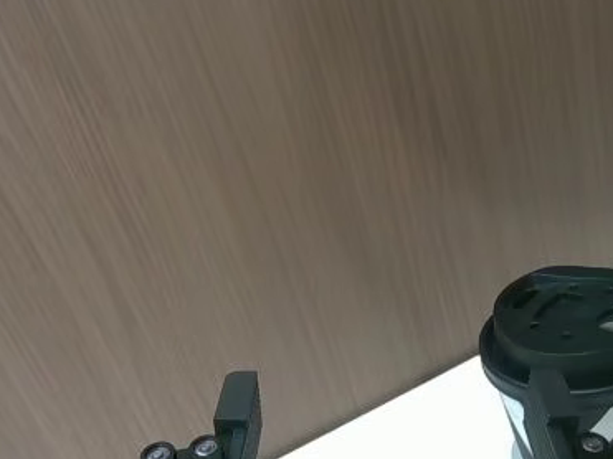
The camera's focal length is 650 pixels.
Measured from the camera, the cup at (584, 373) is 24.6 centimeters away.
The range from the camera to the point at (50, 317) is 34.9 centimeters.
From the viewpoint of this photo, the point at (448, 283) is 42.9 centimeters away.
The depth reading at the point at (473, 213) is 42.1 centimeters.
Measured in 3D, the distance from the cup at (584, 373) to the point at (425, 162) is 18.5 centimeters.
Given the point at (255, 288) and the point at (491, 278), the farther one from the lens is the point at (491, 278).
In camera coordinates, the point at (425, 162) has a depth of 39.9 centimeters.
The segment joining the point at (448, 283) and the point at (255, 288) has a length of 13.3 centimeters.
